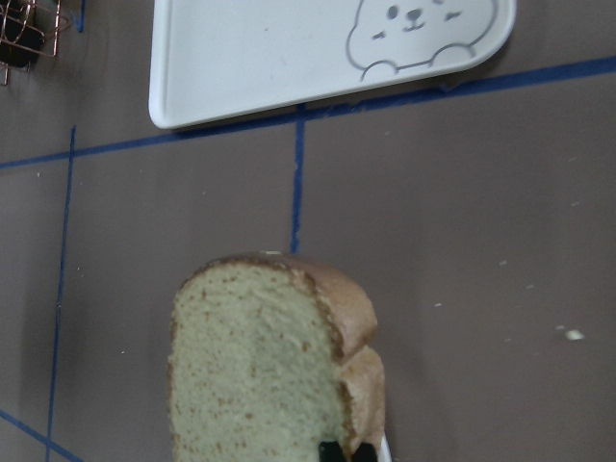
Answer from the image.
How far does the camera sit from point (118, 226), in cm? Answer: approx. 53.8 cm
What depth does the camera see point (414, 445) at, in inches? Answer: approx. 12.2 in
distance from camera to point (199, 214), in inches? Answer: approx. 17.9 in
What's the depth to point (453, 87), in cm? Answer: approx. 31.4 cm
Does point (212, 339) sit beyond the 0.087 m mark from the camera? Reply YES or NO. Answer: YES
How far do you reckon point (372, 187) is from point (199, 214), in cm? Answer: approx. 19.5 cm
